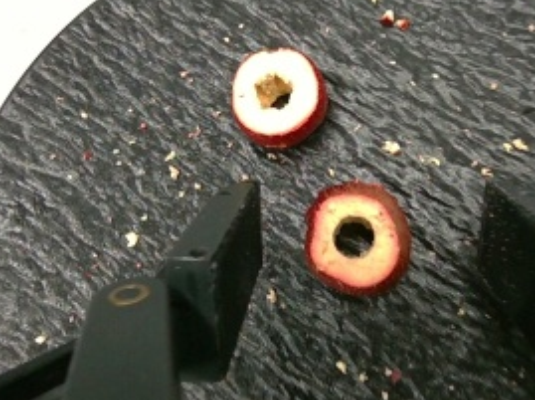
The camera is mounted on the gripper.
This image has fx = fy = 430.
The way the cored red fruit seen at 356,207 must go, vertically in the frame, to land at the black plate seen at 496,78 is up.
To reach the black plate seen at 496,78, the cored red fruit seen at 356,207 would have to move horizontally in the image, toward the right.
